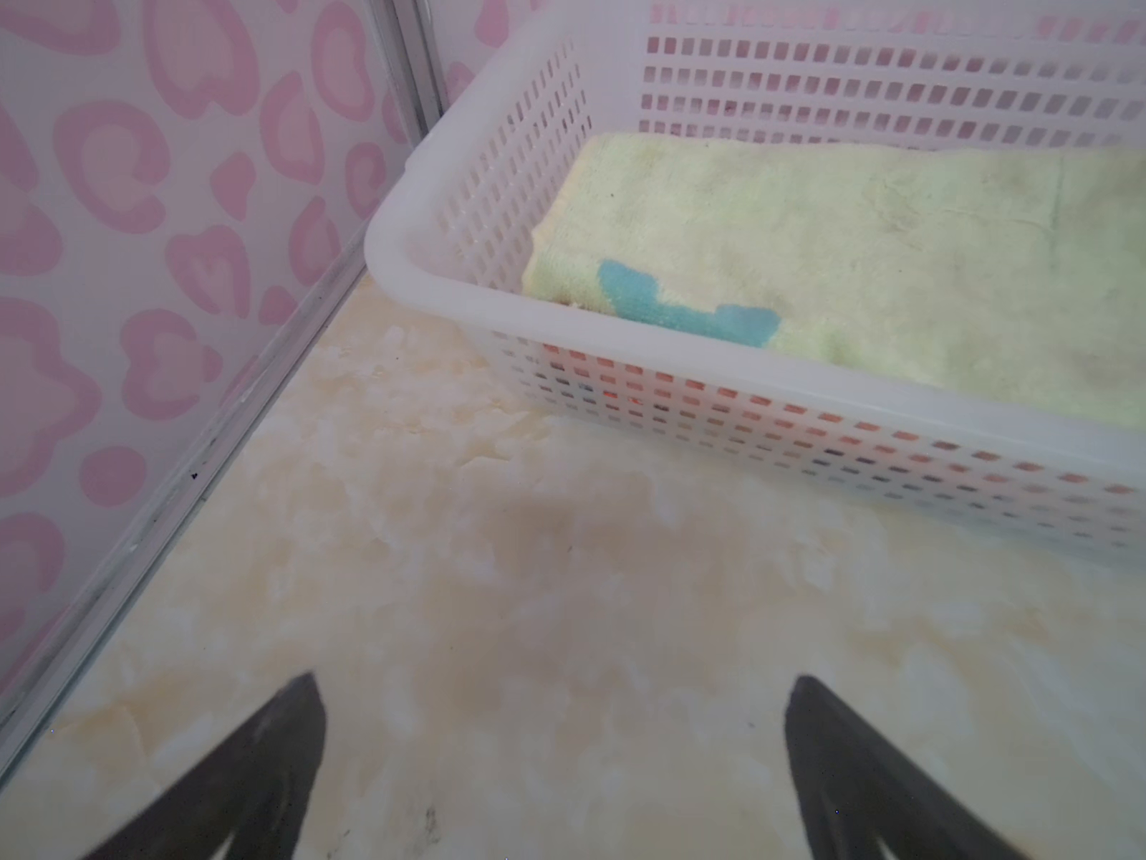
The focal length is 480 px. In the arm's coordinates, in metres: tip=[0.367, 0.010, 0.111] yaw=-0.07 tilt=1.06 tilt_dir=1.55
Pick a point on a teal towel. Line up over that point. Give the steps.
Teal towel: pixel (1046, 279)
Where the gripper would land: (569, 738)
Error right in the picture ≈ 0.196 m
Error up in the picture ≈ 0.138 m
Picture right, in the arm's axes = (cos(yaw), sin(yaw)) = (cos(-0.07), sin(-0.07)) = (0.998, -0.070)
Picture up, in the arm's axes = (-sin(yaw), cos(yaw)) = (0.070, 0.998)
Move = error right · picture right + error up · picture up = 0.196 · (0.998, -0.070) + 0.138 · (0.070, 0.998) = (0.205, 0.124) m
New position = tip + move = (0.367, 0.010) + (0.205, 0.124) = (0.572, 0.134) m
Distance to move = √(0.205² + 0.124²) = 0.240 m
Lined up before moving (within 0.02 m)? 0.240 ≥ 0.02, so no
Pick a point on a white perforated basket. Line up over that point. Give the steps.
White perforated basket: pixel (998, 73)
Where the gripper would land: (569, 738)
Error right in the picture ≈ 0.223 m
Error up in the picture ≈ 0.253 m
Picture right, in the arm's axes = (cos(yaw), sin(yaw)) = (cos(-0.07), sin(-0.07)) = (0.998, -0.070)
Picture up, in the arm's axes = (-sin(yaw), cos(yaw)) = (0.070, 0.998)
Move = error right · picture right + error up · picture up = 0.223 · (0.998, -0.070) + 0.253 · (0.070, 0.998) = (0.240, 0.237) m
New position = tip + move = (0.367, 0.010) + (0.240, 0.237) = (0.607, 0.247) m
Distance to move = √(0.240² + 0.237²) = 0.337 m
Lined up before moving (within 0.02 m)? 0.337 ≥ 0.02, so no
